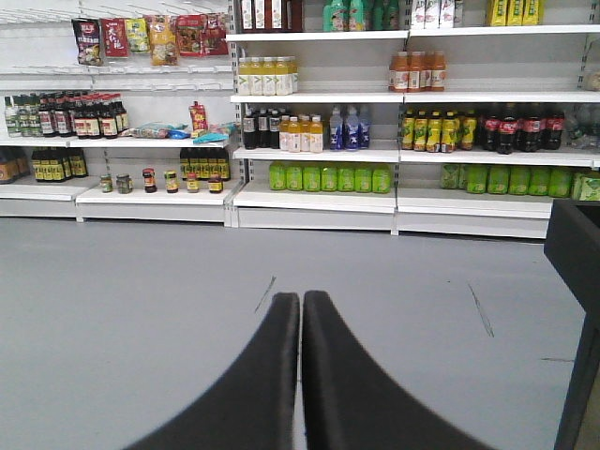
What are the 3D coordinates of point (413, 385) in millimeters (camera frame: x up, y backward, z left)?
(-526, -1400, -348)

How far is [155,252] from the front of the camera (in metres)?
2.29

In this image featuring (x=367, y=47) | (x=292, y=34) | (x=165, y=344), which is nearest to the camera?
(x=165, y=344)

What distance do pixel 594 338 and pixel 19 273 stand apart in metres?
2.22

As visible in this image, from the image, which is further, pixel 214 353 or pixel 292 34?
pixel 292 34

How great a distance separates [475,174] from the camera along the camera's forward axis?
2.46 m

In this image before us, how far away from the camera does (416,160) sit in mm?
2320

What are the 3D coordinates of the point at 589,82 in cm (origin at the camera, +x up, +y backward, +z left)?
(62.1, -224.6, -140.3)

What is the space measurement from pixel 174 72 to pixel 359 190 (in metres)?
1.27

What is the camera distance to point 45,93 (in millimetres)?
2879

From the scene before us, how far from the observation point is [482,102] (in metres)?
2.39

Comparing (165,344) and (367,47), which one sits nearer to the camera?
(165,344)

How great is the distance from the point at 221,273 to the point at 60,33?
1.80m

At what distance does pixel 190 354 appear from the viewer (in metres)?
1.56

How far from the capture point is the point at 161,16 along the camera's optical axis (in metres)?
2.57

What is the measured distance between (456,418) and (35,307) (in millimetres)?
1598

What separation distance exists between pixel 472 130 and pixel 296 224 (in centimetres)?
101.3

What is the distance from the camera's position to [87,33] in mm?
2629

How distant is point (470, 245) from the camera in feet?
7.53

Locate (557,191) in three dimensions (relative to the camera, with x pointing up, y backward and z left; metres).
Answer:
(0.098, -2.395, -1.331)

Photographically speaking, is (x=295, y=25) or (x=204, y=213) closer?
(x=295, y=25)

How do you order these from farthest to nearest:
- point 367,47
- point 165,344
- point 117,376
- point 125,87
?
1. point 125,87
2. point 367,47
3. point 165,344
4. point 117,376

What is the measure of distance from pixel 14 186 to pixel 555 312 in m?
2.98
